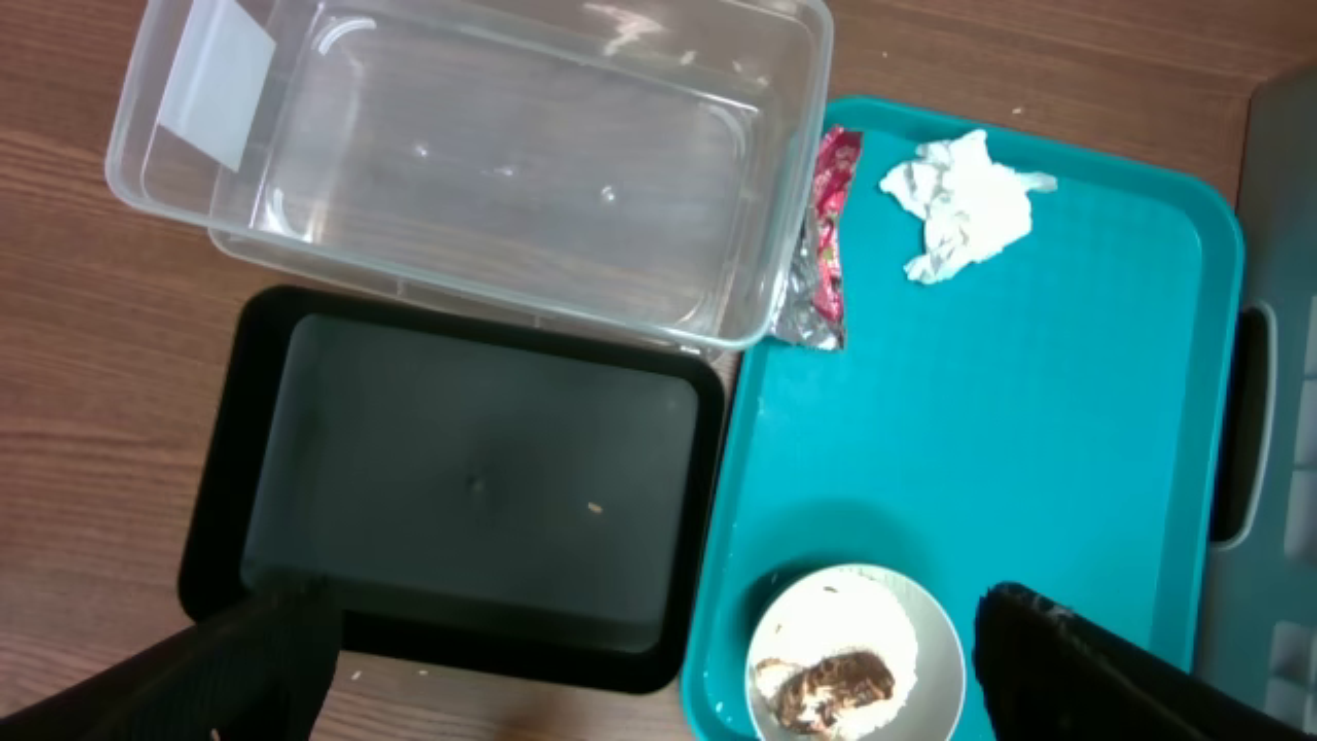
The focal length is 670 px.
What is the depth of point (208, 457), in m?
0.35
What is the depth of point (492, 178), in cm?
41.1
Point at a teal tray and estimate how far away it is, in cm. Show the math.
Pixel: (976, 453)
Opposite edges: (734, 408), (1208, 497)
Size in the image = √((1208 − 734)² + (497 − 408)²) = 482 px
True size ≈ 30.3 cm
Distance from the camera = focal length × true size ÷ size in the image = 670 × 30.3 ÷ 482 = 42.1 cm
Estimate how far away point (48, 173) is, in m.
0.40
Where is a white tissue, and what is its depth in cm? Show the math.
Pixel: (962, 192)
Opposite edges: (939, 143), (994, 254)
Size in the image = √((994 − 939)² + (254 − 143)²) = 124 px
True size ≈ 7.6 cm
Distance from the camera = focal length × true size ÷ size in the image = 670 × 7.6 ÷ 124 = 41.1 cm
